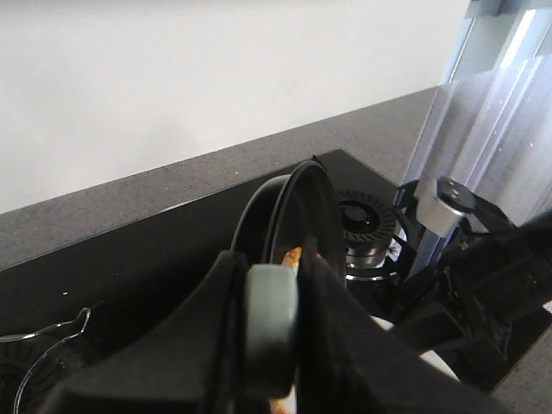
the point at <429, 65> depth (centimeters) = 102
the point at <49, 360> distance from lens (centimeters) = 36
more distant of the point at <348, 352> / the point at <12, 141> = point at <12, 141>
estimated depth of the point at <78, 153> (centimeters) = 57
nearer to lens (the point at <112, 206> / the point at <103, 336>) = point at <103, 336>
distance between the point at <348, 352> and the point at <112, 206> (centimeters) = 57
the point at <429, 65>–the point at <12, 141> distance (centimeters) = 88
